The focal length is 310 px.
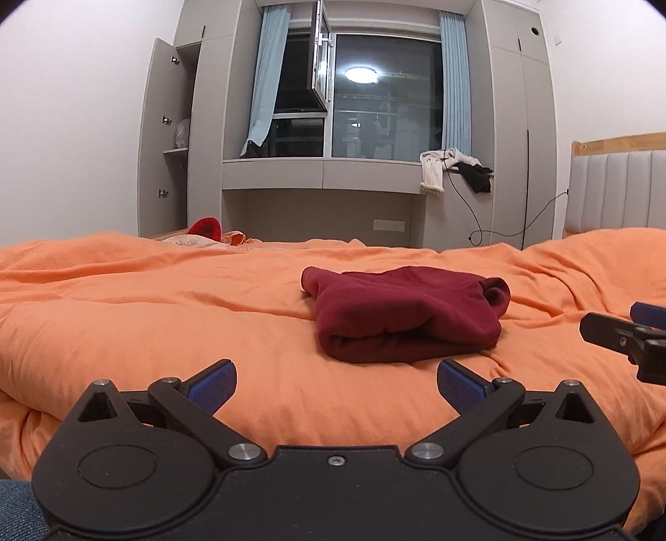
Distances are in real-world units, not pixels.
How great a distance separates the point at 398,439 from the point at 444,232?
1920mm

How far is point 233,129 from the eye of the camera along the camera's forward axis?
1945 mm

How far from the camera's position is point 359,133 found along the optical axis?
101.01 inches

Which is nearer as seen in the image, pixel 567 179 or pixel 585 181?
pixel 585 181

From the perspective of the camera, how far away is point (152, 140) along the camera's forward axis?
1747 millimetres

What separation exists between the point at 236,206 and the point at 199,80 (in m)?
1.043

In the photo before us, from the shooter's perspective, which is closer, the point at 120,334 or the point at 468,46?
the point at 120,334

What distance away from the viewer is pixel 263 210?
8.000 ft

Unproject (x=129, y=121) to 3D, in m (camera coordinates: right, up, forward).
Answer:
(-1.371, 1.098, 1.473)

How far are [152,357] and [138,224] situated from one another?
6.730 ft

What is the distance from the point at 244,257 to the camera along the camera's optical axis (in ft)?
2.100

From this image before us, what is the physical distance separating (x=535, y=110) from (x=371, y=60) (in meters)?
1.577

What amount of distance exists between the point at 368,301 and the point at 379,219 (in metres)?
2.273

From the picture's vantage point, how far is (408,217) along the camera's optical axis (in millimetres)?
2426

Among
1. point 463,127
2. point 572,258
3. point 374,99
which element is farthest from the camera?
point 374,99

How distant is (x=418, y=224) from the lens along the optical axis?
210.3 cm

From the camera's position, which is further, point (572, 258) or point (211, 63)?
point (211, 63)

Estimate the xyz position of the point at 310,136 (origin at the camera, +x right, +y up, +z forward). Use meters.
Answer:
(-0.250, 1.346, 2.507)

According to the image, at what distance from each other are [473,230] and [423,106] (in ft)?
4.791

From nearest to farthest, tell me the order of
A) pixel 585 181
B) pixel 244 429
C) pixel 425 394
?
1. pixel 244 429
2. pixel 425 394
3. pixel 585 181

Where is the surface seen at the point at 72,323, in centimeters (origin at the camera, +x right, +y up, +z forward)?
(-27.1, -3.5, 22.7)

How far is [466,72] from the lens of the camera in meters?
1.987

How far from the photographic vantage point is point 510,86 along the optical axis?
63.79 inches
